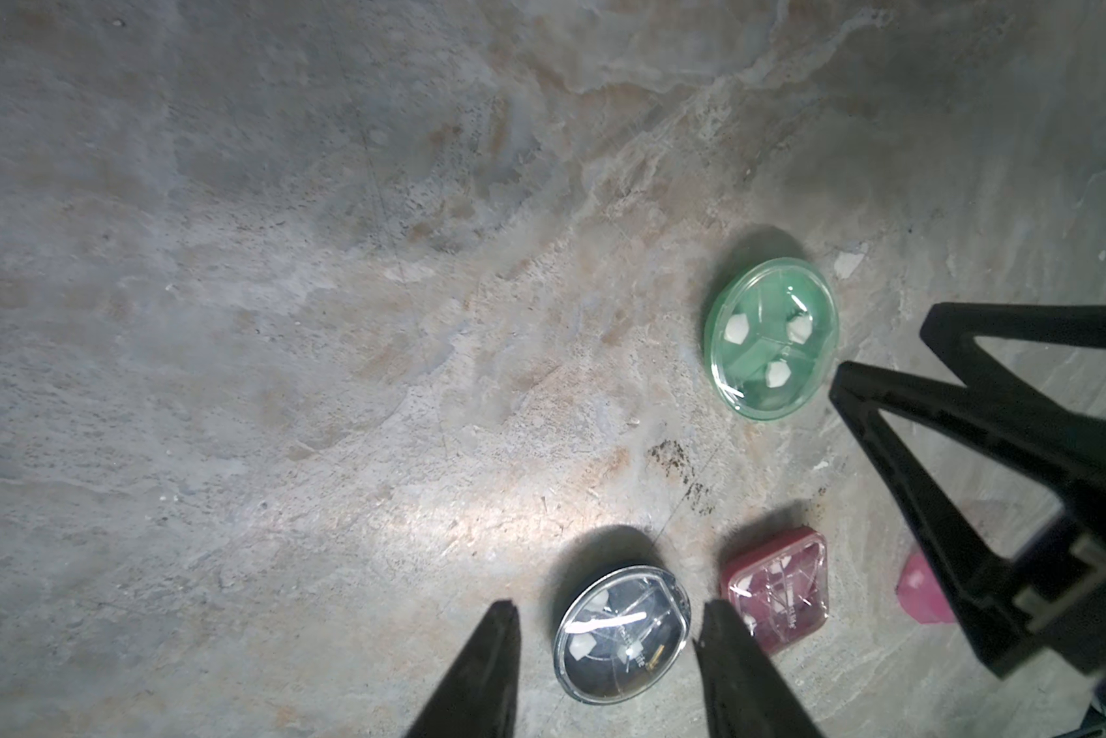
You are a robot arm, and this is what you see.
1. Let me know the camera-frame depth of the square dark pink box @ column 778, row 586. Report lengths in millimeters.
about 256 mm
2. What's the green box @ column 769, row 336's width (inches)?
about 3.1 in
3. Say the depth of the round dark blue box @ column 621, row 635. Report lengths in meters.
about 0.232 m
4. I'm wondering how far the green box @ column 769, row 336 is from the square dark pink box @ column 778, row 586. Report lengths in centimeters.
about 13.8 cm
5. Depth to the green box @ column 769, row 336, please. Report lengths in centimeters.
about 23.4 cm
